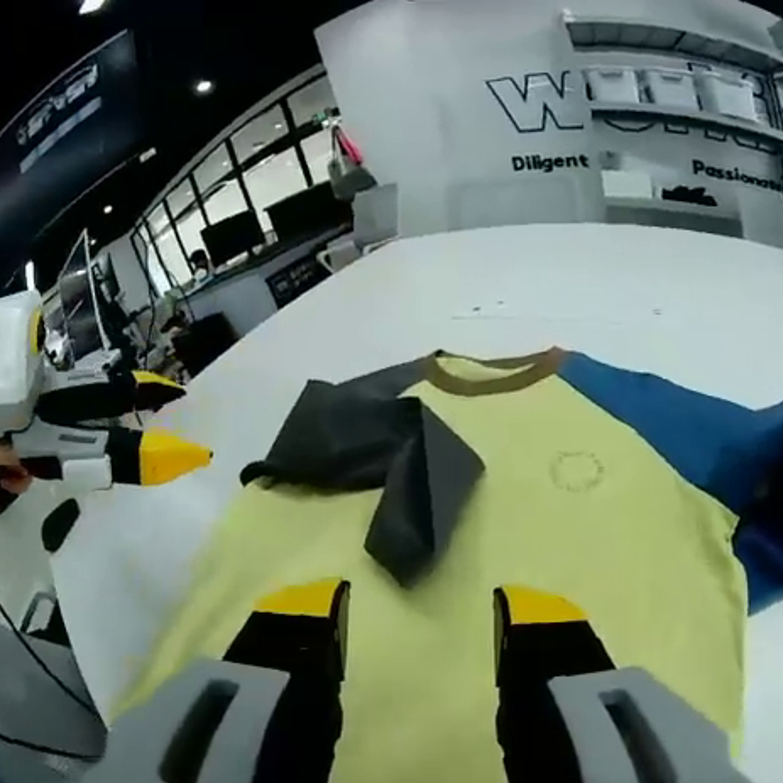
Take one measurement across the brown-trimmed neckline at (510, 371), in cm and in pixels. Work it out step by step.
Real size ~ 12.1 cm
Edge pixels: (425, 374), (557, 370)
Size in the image = sqrt((557 - 425)**2 + (374 - 370)**2) = 132 px
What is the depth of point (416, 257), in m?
0.763
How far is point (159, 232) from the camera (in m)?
4.060
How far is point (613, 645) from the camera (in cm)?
12.4
